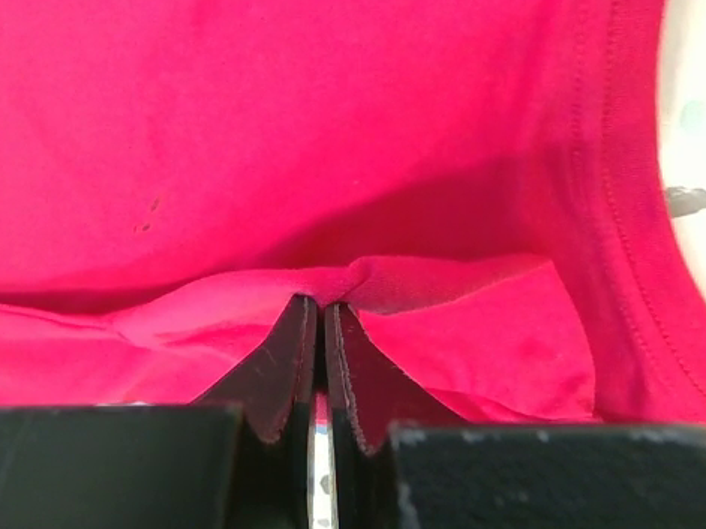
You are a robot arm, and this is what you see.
When pixel <197, 342> and pixel <326, 252> are compared by distance to the camera, the closer is pixel <326, 252>.
Judging by eye, pixel <540, 200> is 0.219 m from the camera.
Judging by eye, pixel <471, 137> is 0.219 m from the camera.
